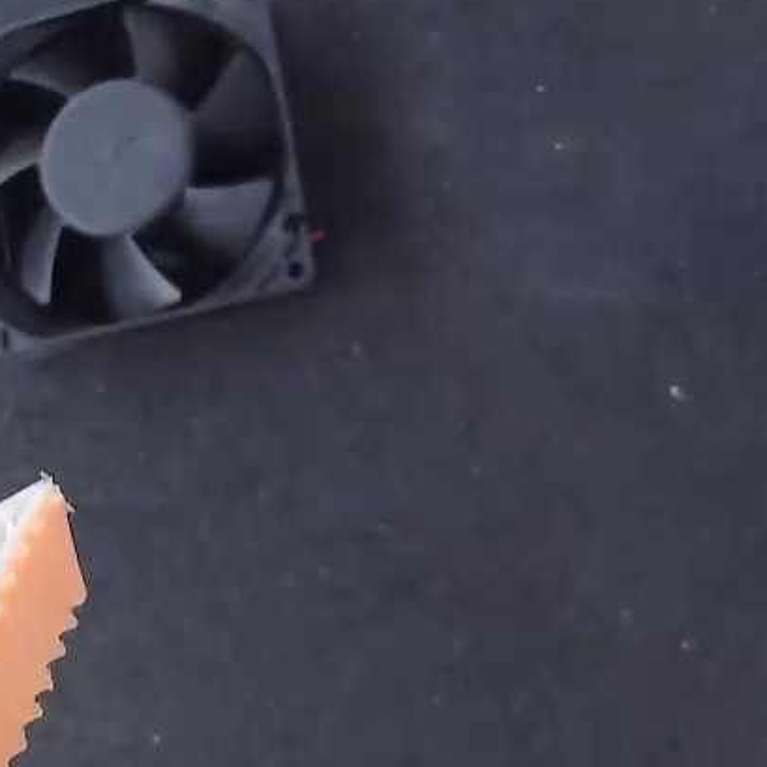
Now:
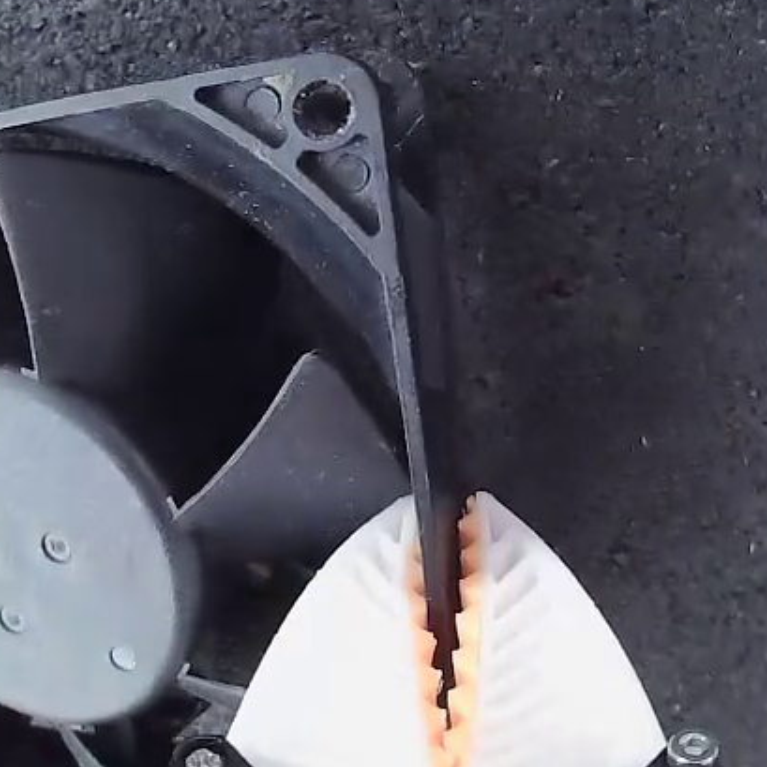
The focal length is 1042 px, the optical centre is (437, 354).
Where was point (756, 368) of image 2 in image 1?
[493, 149]
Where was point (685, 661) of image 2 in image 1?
[474, 306]
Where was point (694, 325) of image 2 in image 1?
[463, 129]
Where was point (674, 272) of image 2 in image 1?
[453, 107]
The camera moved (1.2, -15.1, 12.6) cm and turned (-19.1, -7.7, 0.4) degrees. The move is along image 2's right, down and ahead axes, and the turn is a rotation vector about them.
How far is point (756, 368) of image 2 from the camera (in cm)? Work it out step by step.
Match in image 1: (493, 149)
Lens distortion: too large to triangulate
Estimated depth ≈ 12.4 cm
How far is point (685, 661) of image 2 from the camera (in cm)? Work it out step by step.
Match in image 1: (474, 306)
Lens distortion: too large to triangulate
Estimated depth ≈ 13.9 cm
